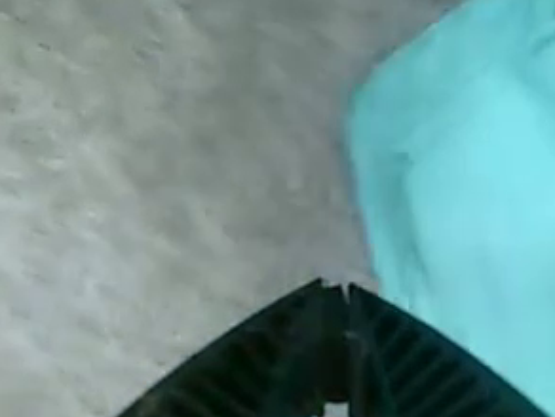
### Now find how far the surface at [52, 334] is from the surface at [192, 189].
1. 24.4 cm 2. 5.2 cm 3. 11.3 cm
2. 5.2 cm

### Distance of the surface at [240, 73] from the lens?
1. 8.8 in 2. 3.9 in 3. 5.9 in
3. 5.9 in

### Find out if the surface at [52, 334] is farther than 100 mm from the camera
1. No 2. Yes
2. Yes

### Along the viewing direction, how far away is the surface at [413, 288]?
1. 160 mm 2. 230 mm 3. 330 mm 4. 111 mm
1. 160 mm

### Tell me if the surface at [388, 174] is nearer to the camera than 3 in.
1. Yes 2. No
2. No

